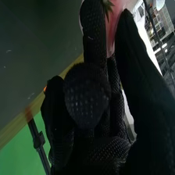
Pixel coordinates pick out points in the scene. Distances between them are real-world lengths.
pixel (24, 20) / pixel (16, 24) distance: 0.8 centimeters
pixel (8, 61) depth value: 10.4 centimeters
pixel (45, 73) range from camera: 18.5 centimeters
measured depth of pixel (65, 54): 19.9 centimeters
